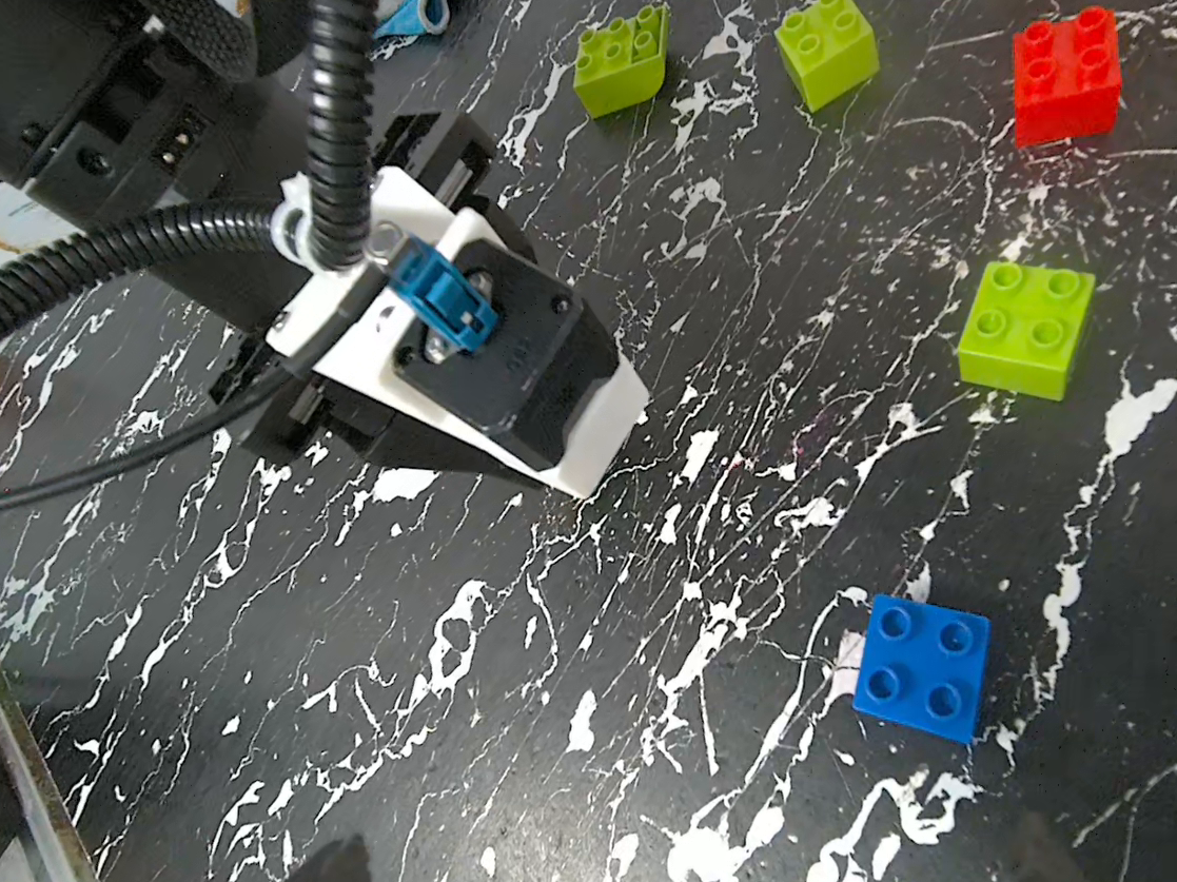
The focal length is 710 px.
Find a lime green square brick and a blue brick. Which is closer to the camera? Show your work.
Lime green square brick: at (825, 37), depth: about 29.1 cm
Blue brick: at (924, 643), depth: about 19.6 cm
Compare the depths: 19.6 < 29.1
Answer: blue brick
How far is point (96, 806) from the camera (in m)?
0.33
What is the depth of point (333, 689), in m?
0.30
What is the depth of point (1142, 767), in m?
0.18
